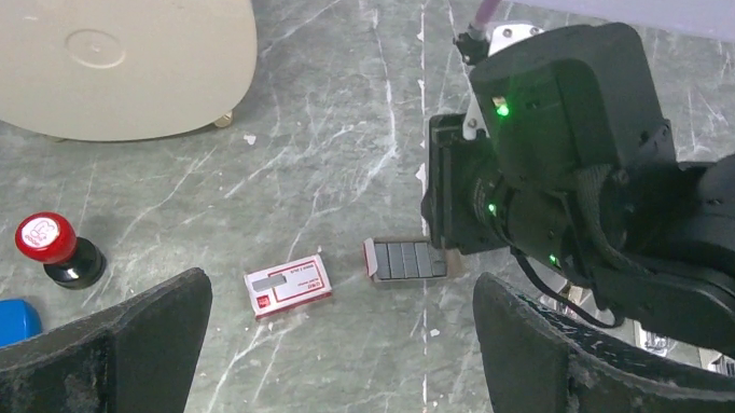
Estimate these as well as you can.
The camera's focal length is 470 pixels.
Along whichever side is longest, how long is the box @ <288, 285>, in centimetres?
6.7 centimetres
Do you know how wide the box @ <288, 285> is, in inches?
1.5 inches
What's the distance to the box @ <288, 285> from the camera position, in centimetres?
39.9 centimetres
